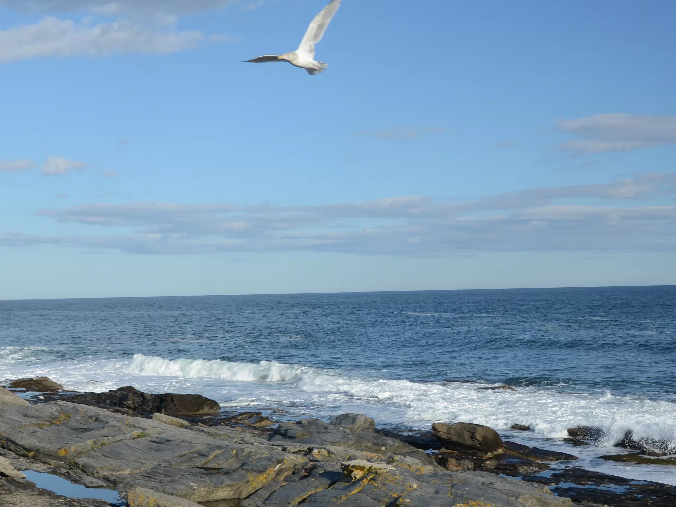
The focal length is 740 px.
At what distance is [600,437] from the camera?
22513 mm

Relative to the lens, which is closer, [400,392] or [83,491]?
[83,491]

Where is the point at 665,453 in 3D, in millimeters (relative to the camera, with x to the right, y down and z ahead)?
(9479, 5807, 20644)

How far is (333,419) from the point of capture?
2193 centimetres

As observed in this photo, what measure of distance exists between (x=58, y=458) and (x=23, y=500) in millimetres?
3971

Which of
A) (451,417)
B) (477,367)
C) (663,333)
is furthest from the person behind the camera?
(663,333)

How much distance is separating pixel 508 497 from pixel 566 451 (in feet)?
33.7

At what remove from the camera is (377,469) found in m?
12.7

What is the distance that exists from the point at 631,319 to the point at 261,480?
68.5 m

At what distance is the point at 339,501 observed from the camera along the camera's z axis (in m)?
12.0

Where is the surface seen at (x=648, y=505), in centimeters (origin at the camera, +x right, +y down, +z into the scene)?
(665, 542, 1527)

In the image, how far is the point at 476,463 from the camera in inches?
770

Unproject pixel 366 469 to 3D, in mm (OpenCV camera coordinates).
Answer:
(493, 3767, 12749)

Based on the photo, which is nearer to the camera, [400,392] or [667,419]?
[667,419]

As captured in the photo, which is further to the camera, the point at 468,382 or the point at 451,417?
the point at 468,382

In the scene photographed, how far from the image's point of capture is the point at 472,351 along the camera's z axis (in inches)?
1946

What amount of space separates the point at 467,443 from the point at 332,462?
710cm

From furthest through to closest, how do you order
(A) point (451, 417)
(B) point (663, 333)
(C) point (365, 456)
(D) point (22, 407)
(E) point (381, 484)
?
(B) point (663, 333) → (A) point (451, 417) → (D) point (22, 407) → (C) point (365, 456) → (E) point (381, 484)

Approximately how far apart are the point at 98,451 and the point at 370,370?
2738 centimetres

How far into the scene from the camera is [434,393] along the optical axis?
103 ft

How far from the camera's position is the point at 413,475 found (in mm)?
13005

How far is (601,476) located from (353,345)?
40319 mm

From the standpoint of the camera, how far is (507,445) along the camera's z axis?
21351mm
